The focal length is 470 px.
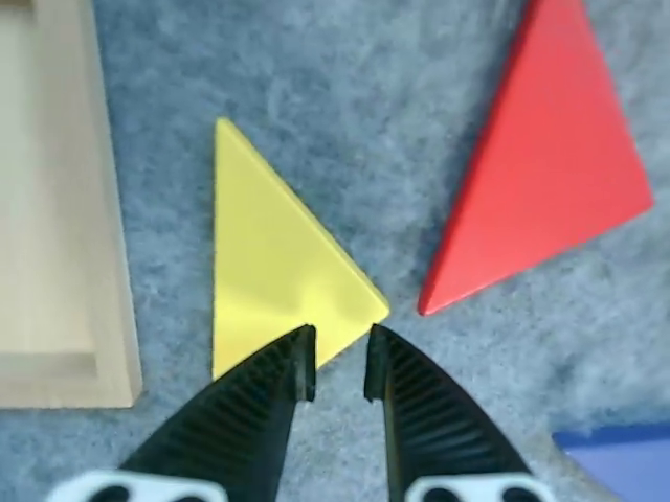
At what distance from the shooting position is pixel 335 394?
0.15m

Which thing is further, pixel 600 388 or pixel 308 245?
pixel 600 388

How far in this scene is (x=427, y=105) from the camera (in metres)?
0.13

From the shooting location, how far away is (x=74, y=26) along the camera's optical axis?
0.374 feet

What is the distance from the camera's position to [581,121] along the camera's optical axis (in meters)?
0.12

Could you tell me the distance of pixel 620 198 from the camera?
0.12 meters

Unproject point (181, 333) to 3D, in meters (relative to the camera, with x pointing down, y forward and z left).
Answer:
(0.025, 0.145, 0.050)

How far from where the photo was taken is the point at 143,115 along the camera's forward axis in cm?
12.8

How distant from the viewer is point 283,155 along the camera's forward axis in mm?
131

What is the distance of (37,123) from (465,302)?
0.13 m

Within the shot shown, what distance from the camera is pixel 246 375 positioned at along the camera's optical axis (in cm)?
10.2

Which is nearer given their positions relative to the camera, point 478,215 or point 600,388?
point 478,215

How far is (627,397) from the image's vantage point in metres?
0.15

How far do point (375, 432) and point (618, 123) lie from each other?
0.11 metres

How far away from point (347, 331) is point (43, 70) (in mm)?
106

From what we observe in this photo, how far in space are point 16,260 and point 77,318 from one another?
2.4 centimetres

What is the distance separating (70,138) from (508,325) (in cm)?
13.3

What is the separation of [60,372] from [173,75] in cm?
9.3

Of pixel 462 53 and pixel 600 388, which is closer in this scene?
pixel 462 53

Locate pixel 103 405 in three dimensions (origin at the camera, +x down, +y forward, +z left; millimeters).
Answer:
(46, 140, 72)

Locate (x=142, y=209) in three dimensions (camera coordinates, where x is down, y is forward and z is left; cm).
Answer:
(-1.2, 13.5, 5.8)
